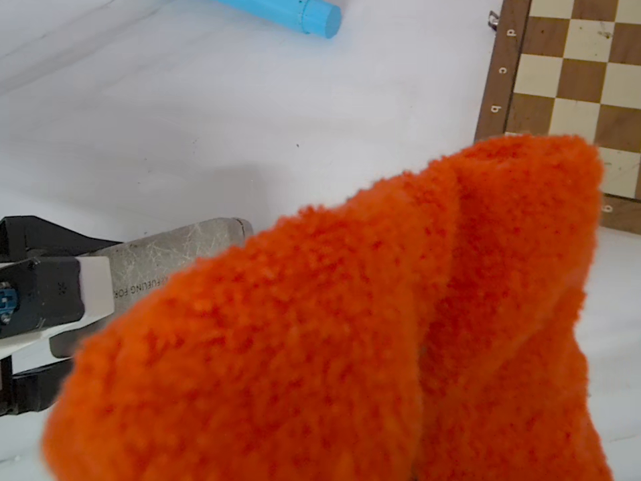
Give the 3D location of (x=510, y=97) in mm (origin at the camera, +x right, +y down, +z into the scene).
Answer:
(126, -89, 284)

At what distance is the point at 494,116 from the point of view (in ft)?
0.94

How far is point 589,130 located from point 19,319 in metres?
0.33

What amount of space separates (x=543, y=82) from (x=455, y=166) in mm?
238

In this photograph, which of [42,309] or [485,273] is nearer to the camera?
[485,273]

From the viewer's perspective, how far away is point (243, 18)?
37.8 cm

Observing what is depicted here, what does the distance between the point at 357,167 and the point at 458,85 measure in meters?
0.09

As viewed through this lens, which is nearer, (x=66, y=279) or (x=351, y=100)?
(x=66, y=279)

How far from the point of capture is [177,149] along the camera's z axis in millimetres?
389

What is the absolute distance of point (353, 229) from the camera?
72 millimetres

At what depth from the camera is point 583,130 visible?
267 mm

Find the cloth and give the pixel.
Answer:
(337,352)

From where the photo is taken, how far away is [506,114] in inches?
11.17

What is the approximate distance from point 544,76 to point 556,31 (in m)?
0.03

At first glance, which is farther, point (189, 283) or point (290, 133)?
point (290, 133)

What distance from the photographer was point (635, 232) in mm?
255

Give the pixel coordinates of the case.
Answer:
(189, 242)

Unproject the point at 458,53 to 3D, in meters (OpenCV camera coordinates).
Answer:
(0.101, -0.128, 0.310)

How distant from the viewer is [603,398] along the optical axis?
0.883 ft
